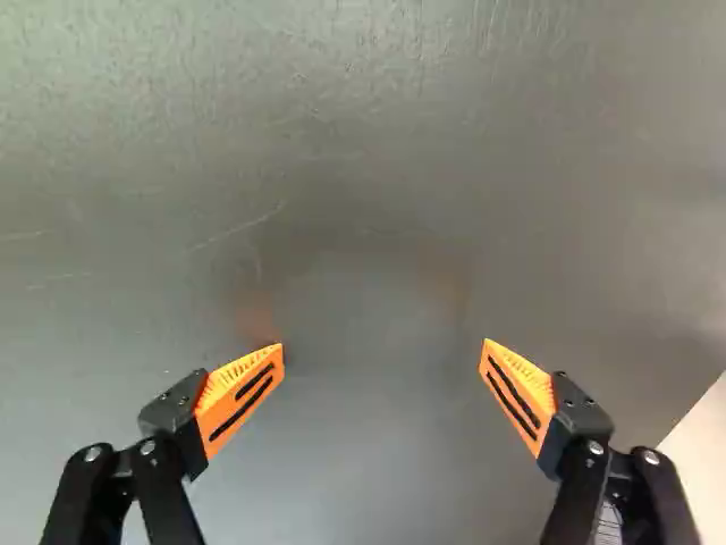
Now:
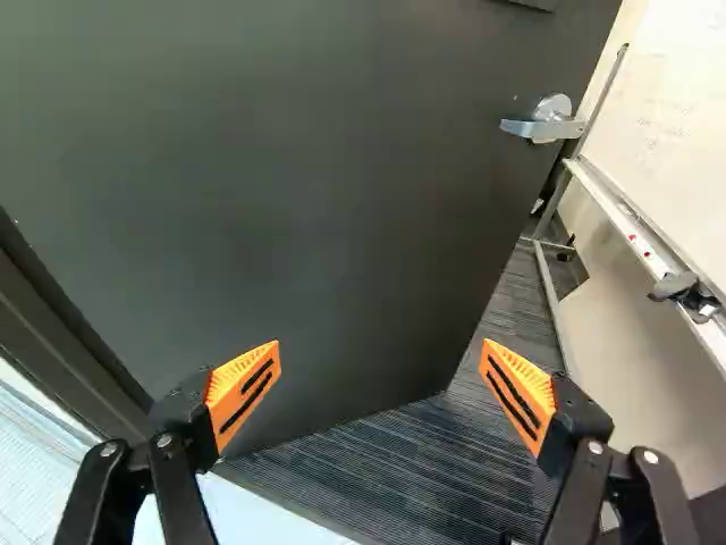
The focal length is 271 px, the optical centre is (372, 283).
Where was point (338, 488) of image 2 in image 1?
out of view
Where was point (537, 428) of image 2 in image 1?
on the gripper
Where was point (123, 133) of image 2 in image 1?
out of view
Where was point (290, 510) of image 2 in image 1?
out of view
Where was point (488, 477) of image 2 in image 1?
out of view
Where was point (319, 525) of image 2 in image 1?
out of view
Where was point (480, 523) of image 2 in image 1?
out of view
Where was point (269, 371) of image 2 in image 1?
on the gripper
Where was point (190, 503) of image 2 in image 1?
on the gripper
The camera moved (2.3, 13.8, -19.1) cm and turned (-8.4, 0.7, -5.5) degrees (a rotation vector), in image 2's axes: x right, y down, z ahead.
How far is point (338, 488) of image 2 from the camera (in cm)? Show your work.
Same point in image 1: out of view, so can't triangulate
Depth by eye ≈ 86.1 cm
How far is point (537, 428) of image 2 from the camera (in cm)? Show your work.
Same point in image 1: it moves with the camera, so can't triangulate
Depth by eye ≈ 12.1 cm
